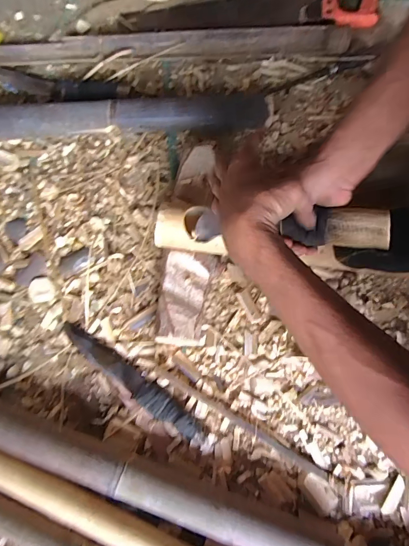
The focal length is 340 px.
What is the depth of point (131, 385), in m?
0.508
